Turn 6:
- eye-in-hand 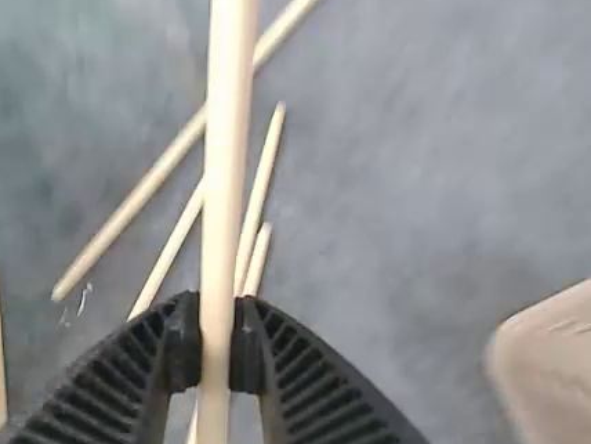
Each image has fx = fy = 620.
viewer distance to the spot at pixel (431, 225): 27.6 cm
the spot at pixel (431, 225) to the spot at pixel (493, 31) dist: 9.2 cm
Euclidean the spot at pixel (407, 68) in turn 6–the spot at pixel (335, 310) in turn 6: 11.2 cm
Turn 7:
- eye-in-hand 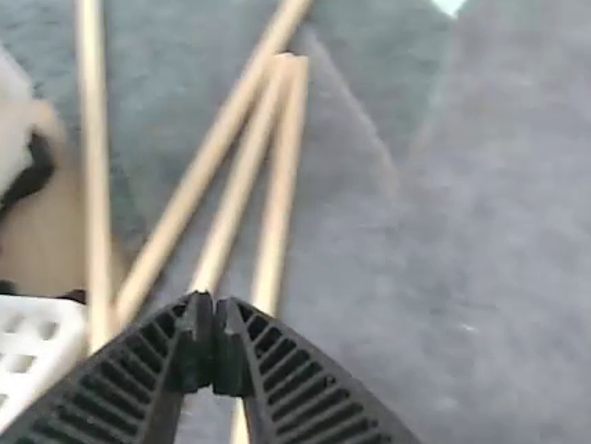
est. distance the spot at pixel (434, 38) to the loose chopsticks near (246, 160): 6.6 cm
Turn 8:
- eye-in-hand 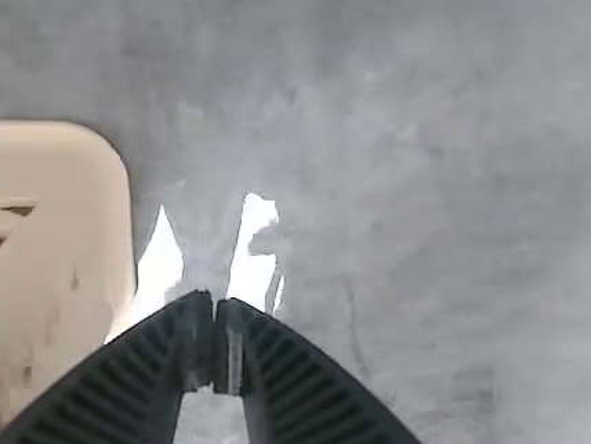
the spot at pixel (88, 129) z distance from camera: 18.3 cm
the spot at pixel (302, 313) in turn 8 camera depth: 21.3 cm
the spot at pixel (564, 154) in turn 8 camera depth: 19.2 cm
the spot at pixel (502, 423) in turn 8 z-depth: 23.5 cm
